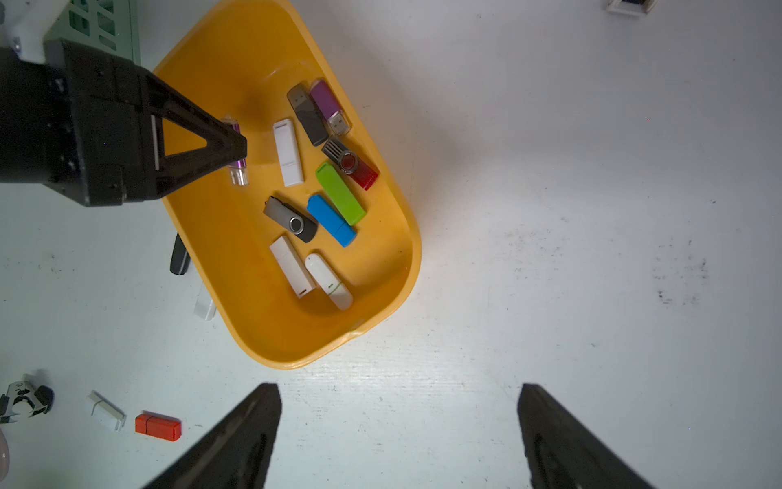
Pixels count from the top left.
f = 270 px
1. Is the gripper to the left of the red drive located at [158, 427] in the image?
No.
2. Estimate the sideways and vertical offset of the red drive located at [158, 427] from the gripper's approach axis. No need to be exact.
Left: 0.25 m, down: 0.21 m.
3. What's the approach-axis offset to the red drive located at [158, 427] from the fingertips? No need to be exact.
0.12 m.
